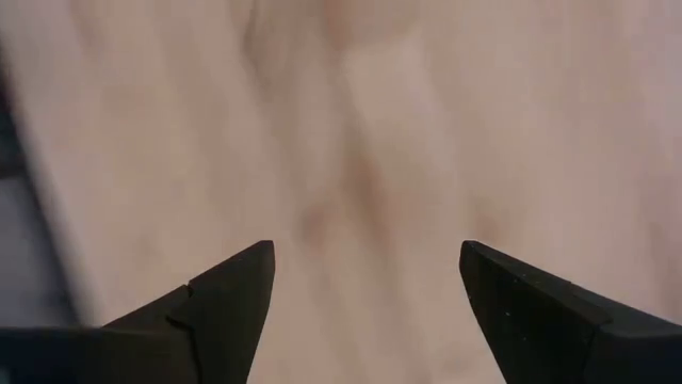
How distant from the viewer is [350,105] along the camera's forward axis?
0.185 m

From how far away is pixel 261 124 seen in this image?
19.2cm

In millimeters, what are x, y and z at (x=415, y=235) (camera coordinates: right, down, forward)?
(41, 23, 187)

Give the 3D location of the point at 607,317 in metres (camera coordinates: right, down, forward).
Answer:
(0.048, 0.022, 0.060)

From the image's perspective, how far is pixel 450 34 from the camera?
175 mm

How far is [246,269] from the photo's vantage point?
0.083 metres

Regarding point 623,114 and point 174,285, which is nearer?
point 623,114

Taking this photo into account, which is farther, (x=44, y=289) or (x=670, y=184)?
(x=44, y=289)

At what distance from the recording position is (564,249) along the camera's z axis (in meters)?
0.178

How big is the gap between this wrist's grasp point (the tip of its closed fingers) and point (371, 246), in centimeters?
8.2

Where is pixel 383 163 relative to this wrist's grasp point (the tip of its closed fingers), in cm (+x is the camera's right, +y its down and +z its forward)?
(1.3, -3.4, 7.6)

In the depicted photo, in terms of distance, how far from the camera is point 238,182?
196 millimetres

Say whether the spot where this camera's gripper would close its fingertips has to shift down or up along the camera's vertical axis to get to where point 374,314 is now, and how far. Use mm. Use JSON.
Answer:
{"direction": "down", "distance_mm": 50}

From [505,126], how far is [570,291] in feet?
0.408

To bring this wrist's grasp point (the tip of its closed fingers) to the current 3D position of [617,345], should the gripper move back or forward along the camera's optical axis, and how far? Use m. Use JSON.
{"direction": "back", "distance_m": 0.056}

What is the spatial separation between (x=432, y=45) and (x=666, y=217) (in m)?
0.145

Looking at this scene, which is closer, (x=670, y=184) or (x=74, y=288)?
(x=670, y=184)

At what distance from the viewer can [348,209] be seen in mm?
190

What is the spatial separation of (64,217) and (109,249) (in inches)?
1.37

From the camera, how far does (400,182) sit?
18.5cm

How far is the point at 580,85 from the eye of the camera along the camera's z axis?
6.69 inches

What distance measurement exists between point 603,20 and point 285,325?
0.752 feet

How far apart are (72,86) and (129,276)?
118 millimetres

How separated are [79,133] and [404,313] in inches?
8.58

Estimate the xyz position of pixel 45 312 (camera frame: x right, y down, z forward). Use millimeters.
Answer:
(-188, 77, 219)
